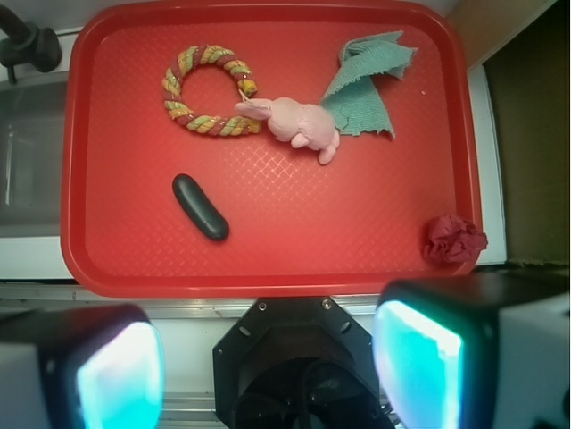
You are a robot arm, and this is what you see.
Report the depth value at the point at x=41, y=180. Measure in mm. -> It's about 289 mm away.
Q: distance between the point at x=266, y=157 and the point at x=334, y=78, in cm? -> It comes to 10 cm.
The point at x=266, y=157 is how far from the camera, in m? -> The depth is 0.29 m.
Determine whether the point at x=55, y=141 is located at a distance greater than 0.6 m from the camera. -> nope
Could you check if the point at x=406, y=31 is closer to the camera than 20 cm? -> nope
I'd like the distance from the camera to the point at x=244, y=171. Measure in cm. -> 29 cm, roughly.
